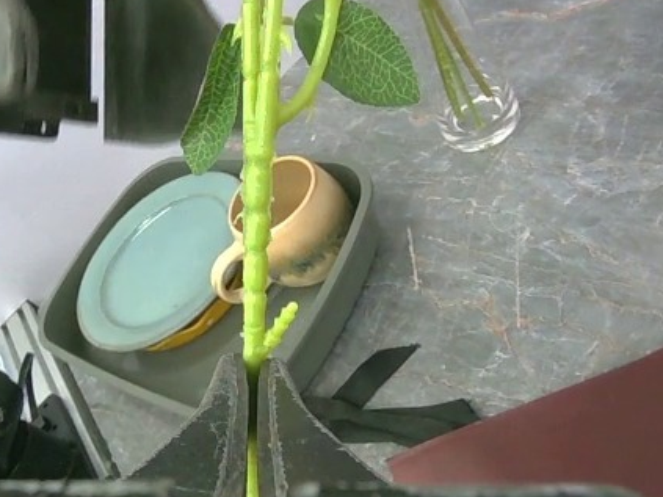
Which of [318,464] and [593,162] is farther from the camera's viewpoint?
[593,162]

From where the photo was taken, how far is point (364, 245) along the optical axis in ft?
1.64

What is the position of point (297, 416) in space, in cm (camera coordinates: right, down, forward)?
(-0.6, 2.9, 10.3)

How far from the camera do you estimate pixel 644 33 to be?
21.70 inches

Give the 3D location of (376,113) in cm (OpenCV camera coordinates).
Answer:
(4.6, -14.1, 66.4)

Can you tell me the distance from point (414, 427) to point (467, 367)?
2.22 inches

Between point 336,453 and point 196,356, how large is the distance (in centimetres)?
49.4

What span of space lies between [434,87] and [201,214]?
0.27m

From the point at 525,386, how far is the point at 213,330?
0.941ft

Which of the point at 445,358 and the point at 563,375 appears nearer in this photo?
the point at 563,375

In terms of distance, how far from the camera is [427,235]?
52.5cm

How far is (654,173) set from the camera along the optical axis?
463 millimetres

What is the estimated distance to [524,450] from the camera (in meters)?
0.37

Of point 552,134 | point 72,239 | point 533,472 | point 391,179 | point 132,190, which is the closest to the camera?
point 533,472

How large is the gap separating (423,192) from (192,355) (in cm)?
26.0

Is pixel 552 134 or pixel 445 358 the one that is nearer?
pixel 445 358

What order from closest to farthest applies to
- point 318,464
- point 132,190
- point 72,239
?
point 318,464 < point 132,190 < point 72,239

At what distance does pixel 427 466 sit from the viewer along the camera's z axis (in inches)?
14.94

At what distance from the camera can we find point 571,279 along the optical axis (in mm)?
439

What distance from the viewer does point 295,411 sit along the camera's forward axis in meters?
0.11

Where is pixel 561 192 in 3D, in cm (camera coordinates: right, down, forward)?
(17.4, -4.2, 49.0)

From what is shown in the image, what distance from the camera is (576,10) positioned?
2.010 feet

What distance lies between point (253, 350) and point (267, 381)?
0.54 inches
